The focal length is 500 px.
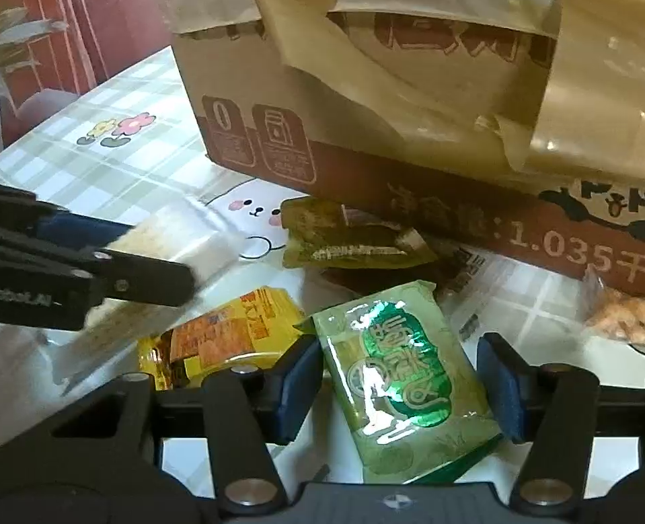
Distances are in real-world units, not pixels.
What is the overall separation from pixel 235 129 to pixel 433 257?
13.0 centimetres

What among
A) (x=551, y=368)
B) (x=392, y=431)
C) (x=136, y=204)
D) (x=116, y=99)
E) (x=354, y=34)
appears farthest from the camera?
(x=116, y=99)

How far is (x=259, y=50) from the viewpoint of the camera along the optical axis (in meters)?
0.206

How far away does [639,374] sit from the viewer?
0.459 feet

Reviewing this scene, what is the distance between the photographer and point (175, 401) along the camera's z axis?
0.091 m

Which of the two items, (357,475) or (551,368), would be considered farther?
(357,475)

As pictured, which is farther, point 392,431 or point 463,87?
point 463,87

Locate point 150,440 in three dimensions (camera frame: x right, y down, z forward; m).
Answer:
(-0.029, 0.030, 0.077)

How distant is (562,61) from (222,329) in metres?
0.147

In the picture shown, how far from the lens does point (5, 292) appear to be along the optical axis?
0.131 meters

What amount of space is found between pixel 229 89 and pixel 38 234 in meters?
0.119

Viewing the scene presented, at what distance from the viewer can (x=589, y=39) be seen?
83 mm

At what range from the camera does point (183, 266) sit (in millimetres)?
199

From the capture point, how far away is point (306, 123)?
0.218 metres

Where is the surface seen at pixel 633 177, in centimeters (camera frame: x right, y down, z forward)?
(5.8, -1.5, 8.0)

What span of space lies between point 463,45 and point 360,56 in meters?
0.051

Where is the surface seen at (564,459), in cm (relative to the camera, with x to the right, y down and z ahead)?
(3.3, 2.9, 6.1)

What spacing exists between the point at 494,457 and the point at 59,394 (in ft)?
0.583

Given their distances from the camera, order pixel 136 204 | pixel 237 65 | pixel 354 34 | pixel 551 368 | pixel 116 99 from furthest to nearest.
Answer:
1. pixel 116 99
2. pixel 136 204
3. pixel 237 65
4. pixel 354 34
5. pixel 551 368

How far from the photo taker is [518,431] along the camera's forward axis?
0.089 metres

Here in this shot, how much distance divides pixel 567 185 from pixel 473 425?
8.6 cm

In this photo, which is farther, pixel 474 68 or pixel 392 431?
pixel 474 68

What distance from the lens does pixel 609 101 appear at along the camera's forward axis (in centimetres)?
7.9
